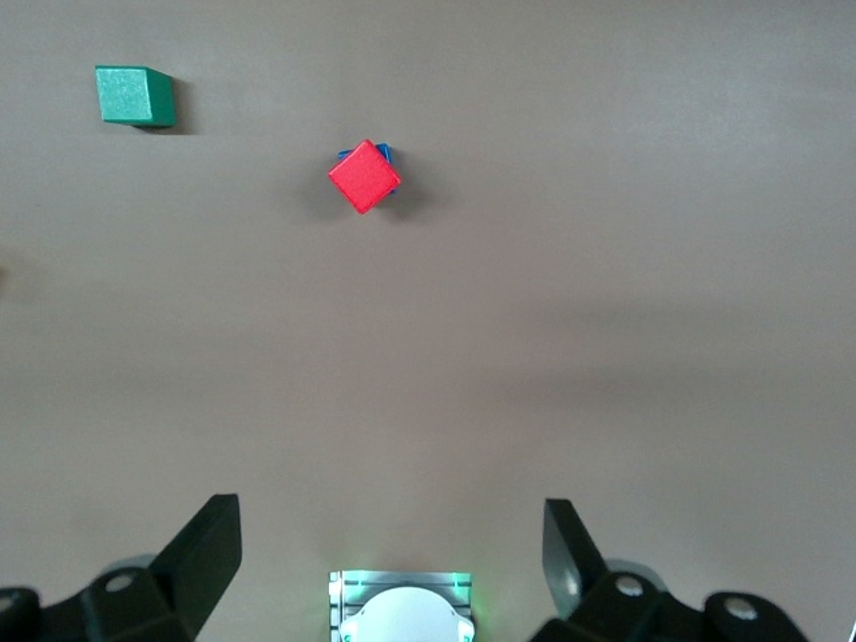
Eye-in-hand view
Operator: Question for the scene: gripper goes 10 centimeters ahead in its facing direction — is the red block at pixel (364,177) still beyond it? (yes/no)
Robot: Yes
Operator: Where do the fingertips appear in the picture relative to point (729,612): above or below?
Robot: Above
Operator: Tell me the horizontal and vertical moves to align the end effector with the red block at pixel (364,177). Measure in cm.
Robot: 4.7 centimeters to the left; 15.6 centimeters up
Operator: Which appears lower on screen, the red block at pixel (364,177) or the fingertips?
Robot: The fingertips
